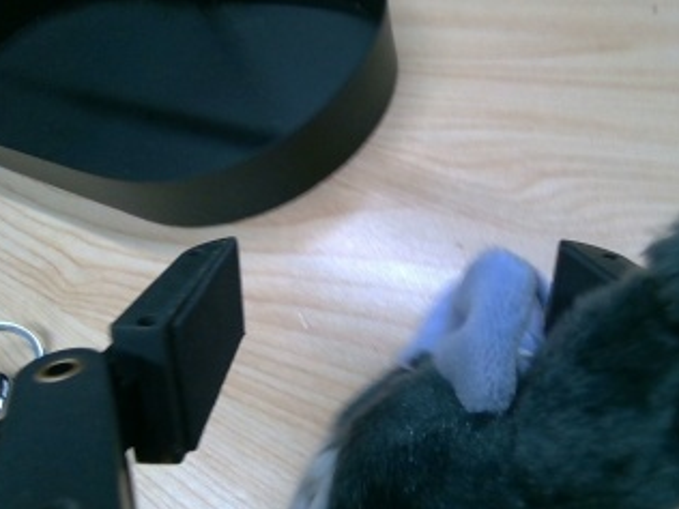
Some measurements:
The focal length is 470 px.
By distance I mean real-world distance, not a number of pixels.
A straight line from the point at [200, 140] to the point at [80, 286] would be eight centimetres long.
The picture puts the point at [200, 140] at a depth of twenty-two centimetres.
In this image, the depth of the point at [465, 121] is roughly eighteen centimetres.
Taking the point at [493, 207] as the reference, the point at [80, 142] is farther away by eight centimetres.
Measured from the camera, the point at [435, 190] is seventeen centimetres away.
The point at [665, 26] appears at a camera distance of eighteen centimetres.
